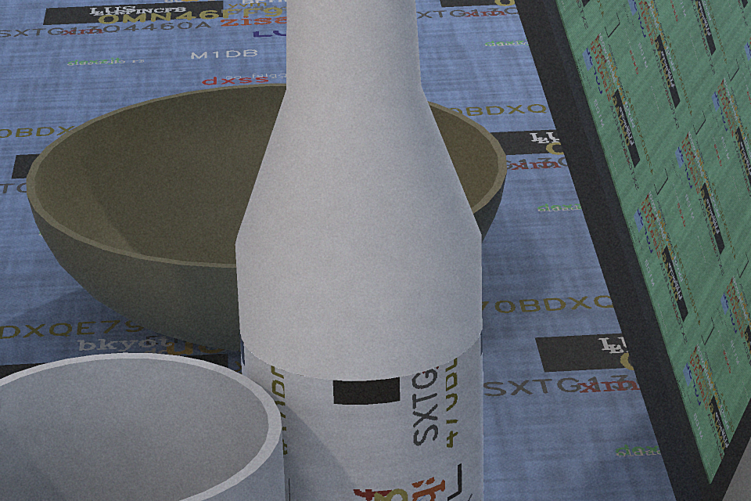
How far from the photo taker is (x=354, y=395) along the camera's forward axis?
0.550 meters

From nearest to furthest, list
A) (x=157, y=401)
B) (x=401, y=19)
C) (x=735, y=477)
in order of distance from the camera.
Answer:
1. (x=401, y=19)
2. (x=157, y=401)
3. (x=735, y=477)

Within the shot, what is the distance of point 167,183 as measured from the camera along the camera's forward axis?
0.895 meters

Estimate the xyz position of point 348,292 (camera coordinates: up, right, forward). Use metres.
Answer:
(-0.010, -0.006, 0.539)

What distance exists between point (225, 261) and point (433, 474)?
12.81 inches

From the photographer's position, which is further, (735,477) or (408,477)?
(735,477)

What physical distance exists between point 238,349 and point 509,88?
0.292m

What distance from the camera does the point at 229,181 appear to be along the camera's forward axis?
904 mm

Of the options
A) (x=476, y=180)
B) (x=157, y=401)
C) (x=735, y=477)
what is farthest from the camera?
(x=476, y=180)

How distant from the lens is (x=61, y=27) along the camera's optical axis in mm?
1144

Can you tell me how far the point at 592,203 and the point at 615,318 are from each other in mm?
187

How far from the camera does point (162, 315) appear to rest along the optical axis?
0.778m

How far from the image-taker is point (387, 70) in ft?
1.753

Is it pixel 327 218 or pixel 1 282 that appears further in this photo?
pixel 1 282

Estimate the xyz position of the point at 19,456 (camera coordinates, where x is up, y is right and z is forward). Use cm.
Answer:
(-5.1, -8.7, 57.2)

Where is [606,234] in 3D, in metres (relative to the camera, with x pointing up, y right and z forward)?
(0.005, 0.065, 0.656)

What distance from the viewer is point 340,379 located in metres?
0.549

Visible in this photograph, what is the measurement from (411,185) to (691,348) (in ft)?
0.586

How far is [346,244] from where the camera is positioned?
53.8 cm

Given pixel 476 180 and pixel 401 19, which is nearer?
pixel 401 19

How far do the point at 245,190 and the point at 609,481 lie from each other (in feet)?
0.766

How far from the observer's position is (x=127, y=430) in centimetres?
58.2
